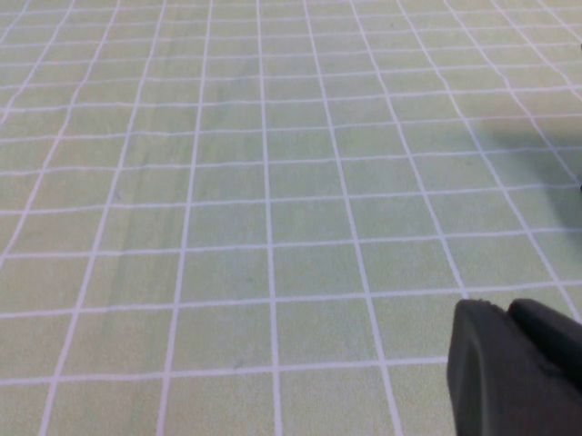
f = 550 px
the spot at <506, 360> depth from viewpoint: 8.6 cm.
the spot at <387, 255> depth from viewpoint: 30.1 cm.
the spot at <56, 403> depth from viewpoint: 24.3 cm.
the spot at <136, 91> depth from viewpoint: 44.2 cm.
